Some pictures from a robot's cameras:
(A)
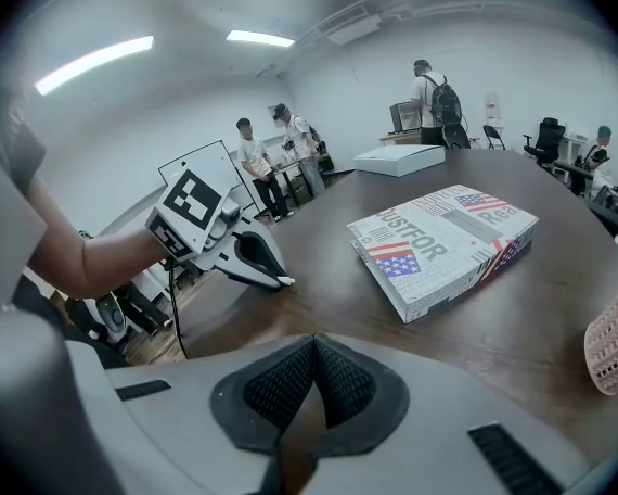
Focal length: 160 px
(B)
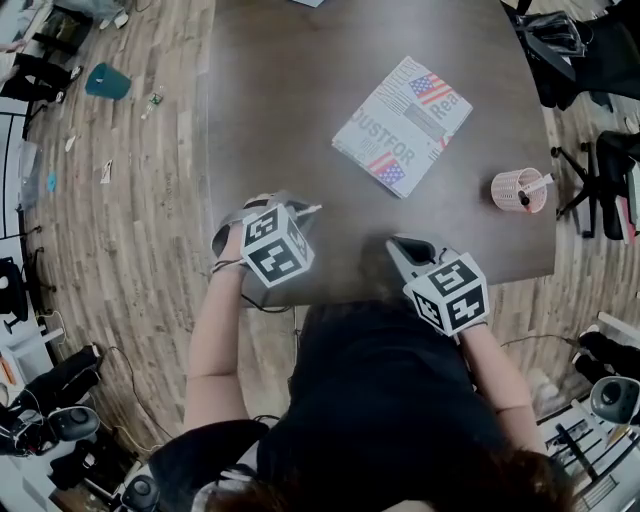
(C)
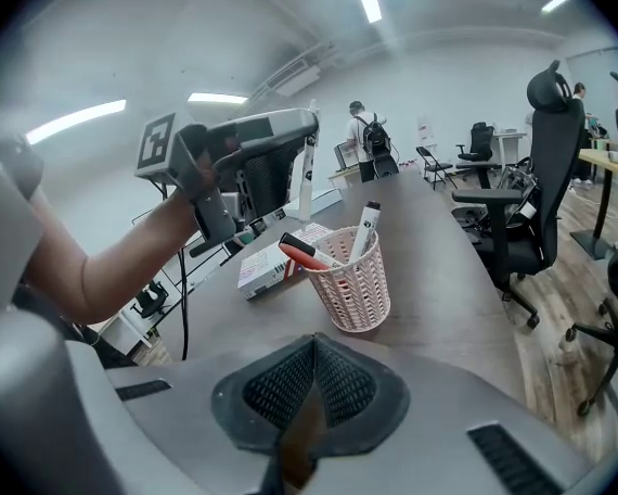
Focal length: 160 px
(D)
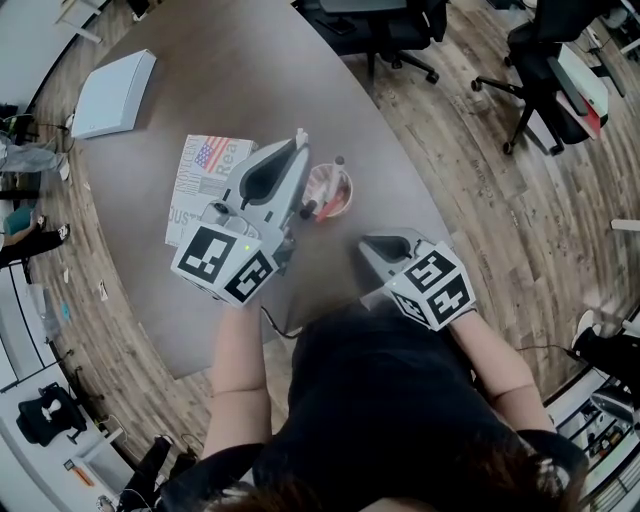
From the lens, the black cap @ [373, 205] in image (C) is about 6.3 inches away.
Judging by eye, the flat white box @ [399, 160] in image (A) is 18.2 inches from the camera.
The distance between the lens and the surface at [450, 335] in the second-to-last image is 4.7 inches.
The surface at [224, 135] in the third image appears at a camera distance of 4.9 inches.
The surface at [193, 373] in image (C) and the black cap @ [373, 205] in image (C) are 14.7 inches apart.
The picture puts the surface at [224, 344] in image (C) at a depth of 9.7 inches.
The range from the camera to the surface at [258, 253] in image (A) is 10.2 inches.
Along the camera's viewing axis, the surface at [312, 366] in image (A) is 3.7 inches out.
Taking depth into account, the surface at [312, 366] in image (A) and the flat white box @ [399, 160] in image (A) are 23.6 inches apart.
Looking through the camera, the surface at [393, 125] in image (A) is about 98.8 inches away.
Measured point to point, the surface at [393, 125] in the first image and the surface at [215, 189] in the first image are 145.2 inches apart.
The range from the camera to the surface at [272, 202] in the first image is 104.7 inches.
